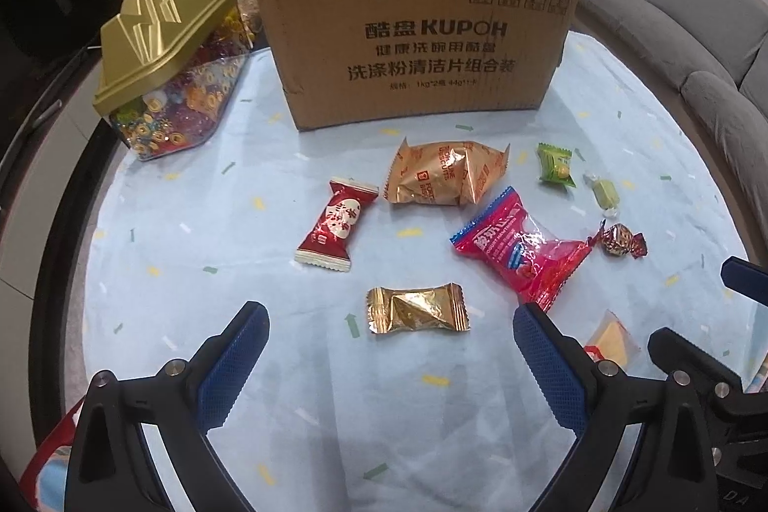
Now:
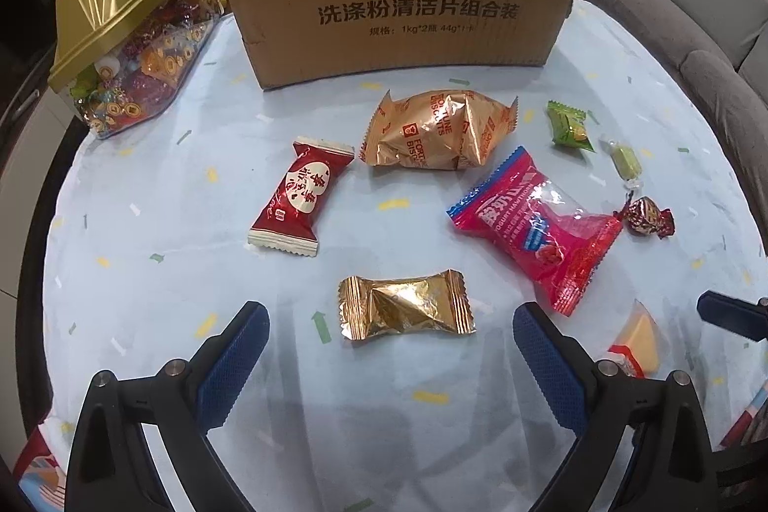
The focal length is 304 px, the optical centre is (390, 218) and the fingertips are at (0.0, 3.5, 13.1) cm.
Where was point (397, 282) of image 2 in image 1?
[411, 291]
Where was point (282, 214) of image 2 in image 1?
[324, 239]
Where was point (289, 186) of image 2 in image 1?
[329, 217]
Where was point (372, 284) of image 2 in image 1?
[392, 292]
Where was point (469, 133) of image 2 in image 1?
[467, 179]
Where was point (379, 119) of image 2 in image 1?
[398, 162]
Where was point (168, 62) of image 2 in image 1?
[210, 98]
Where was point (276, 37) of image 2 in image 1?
[312, 89]
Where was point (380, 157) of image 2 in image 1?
[399, 196]
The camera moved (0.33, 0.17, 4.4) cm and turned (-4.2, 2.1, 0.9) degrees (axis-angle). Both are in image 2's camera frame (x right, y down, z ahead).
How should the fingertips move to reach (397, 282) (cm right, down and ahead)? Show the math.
In image 1: (411, 291)
Lens distortion: too large to triangulate
Depth by eye ≈ 12.7 cm
Right of the camera = (x - centre x) * depth / focal length = (397 - 390) * 12.7 / 304 = 0.3 cm
Down from the camera = (y - centre y) * depth / focal length = (282 - 218) * 12.7 / 304 = 2.7 cm
Offset = (right, down, depth) - fingertips = (0.3, 2.7, 12.7) - (0.0, 3.5, 13.1) = (0.3, -0.8, -0.4) cm
Between the fingers? yes
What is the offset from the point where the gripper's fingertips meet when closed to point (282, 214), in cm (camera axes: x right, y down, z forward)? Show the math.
In image 1: (324, 239)
Lens distortion: too large to triangulate
Depth by eye ≈ 13.4 cm
Right of the camera ≈ -5.0 cm
Down from the camera ≈ -0.2 cm
Offset = (right, down, depth) - fingertips = (-5.0, -0.2, 13.4) - (0.0, 3.5, 13.1) = (-5.0, -3.7, 0.3) cm
Between the fingers? no
